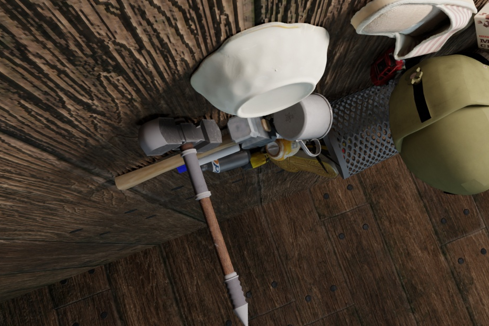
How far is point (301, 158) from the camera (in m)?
1.13
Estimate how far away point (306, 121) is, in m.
0.81
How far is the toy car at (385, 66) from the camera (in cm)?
81.2
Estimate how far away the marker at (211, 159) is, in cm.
100.1
